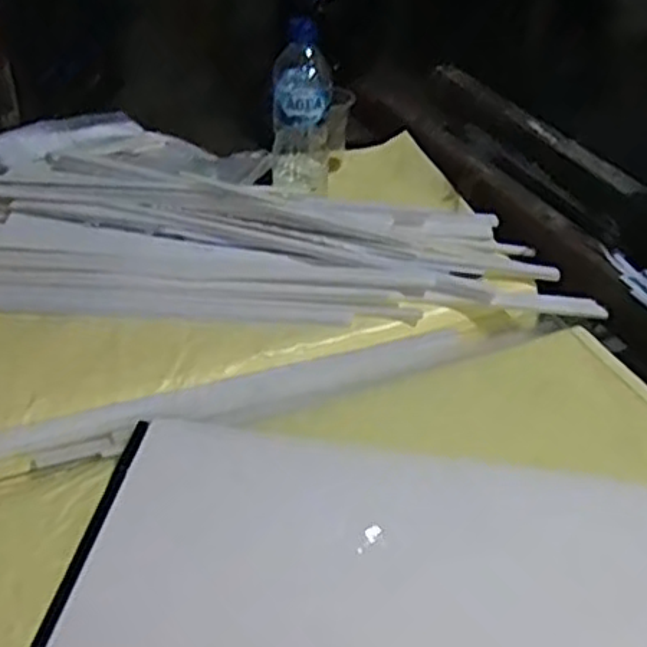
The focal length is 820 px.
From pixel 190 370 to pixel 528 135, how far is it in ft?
2.066

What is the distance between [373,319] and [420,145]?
0.352 meters

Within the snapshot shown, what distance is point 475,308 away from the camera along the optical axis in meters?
0.840

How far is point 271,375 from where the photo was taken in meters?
0.767

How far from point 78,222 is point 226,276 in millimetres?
181

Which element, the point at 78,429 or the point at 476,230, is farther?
the point at 476,230

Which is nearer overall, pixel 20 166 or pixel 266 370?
pixel 266 370

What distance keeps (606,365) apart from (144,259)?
1.580ft

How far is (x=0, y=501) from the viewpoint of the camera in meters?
0.650

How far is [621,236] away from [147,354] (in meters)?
0.586

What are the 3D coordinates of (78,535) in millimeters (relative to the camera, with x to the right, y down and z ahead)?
(-180, 156, 608)

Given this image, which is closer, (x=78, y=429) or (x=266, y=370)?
(x=78, y=429)

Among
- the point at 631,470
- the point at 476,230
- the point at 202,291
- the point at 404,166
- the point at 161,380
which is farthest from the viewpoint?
the point at 404,166

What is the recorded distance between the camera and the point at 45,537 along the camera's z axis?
60.9cm

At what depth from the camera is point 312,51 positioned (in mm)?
890

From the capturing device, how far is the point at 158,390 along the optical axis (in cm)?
74.0

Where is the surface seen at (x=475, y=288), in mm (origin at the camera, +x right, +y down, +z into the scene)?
(160, -37, 864)

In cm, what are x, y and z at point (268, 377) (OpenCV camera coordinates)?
(-5.1, 5.0, 76.4)

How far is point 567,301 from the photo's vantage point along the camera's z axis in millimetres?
863

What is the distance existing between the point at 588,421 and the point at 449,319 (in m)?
0.197

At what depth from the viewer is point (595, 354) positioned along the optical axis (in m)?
0.763

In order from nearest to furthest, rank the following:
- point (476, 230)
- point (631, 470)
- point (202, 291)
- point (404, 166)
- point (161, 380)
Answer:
point (631, 470) < point (161, 380) < point (202, 291) < point (476, 230) < point (404, 166)

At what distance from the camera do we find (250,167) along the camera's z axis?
38.22 inches
